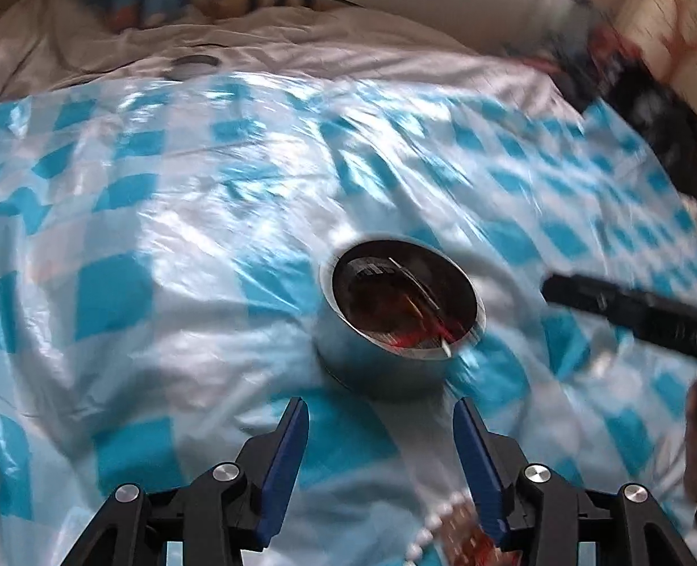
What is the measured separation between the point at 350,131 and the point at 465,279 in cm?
24.6

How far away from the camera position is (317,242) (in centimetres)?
27.0

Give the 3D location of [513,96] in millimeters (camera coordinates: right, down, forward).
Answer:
(370, -448, 668)

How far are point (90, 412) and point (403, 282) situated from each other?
0.683 feet

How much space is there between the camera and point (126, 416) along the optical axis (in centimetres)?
14.7

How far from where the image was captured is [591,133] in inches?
25.83

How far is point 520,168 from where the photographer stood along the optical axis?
18.19 inches

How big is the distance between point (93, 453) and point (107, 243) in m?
0.134

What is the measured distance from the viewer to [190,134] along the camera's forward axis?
33.2cm

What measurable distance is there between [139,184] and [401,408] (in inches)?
10.43

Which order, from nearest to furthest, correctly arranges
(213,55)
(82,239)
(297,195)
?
1. (82,239)
2. (297,195)
3. (213,55)

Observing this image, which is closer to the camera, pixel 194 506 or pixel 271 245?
pixel 194 506

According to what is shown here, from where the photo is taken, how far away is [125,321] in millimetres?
169

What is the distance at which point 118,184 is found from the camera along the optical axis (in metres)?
0.248

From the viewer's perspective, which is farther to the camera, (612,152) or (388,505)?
(612,152)

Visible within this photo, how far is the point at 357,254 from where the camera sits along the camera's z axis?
21.9 centimetres

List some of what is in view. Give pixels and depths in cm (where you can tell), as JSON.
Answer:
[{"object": "white bead bracelet", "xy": [426, 556]}, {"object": "shiny metal bowl", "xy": [404, 317], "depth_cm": 22.1}, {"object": "blue-and-white checked plastic sheet", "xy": [154, 289], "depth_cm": 18.5}]

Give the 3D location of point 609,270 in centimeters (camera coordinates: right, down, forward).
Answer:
(30.6, -2.3, 33.1)
